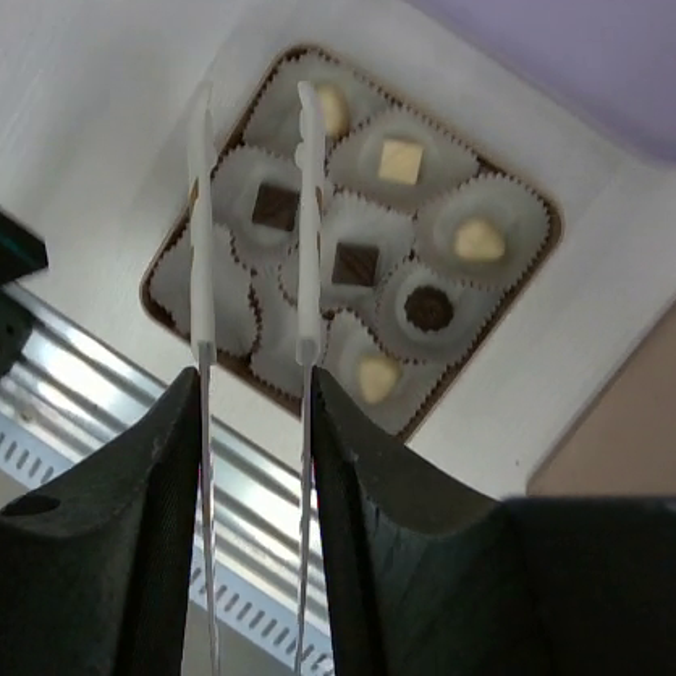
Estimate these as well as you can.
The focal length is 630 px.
Prompt: Sorting detections by x descending, would the purple tray at (x=637, y=8) come before or after an object sitting exactly at the image centre?
a. after
b. before
Response: b.

Prompt: With col = int(2 * x / width), which index would the purple tray at (x=637, y=8) get, column 0 or column 1?
a. column 0
b. column 1
Response: b.

